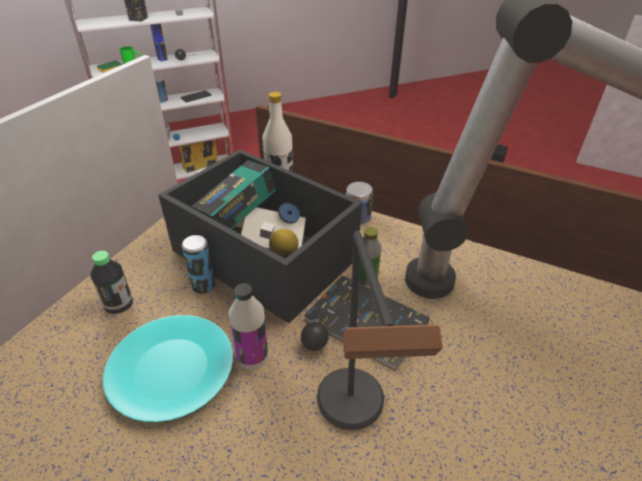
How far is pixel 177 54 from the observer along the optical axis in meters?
2.47

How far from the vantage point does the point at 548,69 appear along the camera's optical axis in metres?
4.24

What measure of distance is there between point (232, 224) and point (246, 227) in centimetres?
3.7

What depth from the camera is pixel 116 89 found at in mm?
1324

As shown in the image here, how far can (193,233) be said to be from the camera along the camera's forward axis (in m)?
1.08

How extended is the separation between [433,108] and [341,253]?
2.84 m

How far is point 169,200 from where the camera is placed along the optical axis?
1073 mm

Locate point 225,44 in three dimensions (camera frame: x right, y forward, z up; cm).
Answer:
(-64.3, 323.9, 131.6)

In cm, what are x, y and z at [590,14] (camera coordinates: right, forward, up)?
(239.6, 429.8, 201.8)

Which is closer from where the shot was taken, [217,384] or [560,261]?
[217,384]

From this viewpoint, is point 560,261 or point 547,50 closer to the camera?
point 547,50

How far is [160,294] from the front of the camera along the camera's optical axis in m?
1.09

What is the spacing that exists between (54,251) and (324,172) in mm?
828

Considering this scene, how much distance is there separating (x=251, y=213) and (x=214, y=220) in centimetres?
11.8

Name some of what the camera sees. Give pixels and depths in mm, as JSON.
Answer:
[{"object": "plate", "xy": [168, 368], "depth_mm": 934}, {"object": "can", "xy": [198, 264], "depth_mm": 1027}]

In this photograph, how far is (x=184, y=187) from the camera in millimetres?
1128

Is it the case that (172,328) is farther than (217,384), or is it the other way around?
(172,328)

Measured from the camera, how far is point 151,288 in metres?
1.10
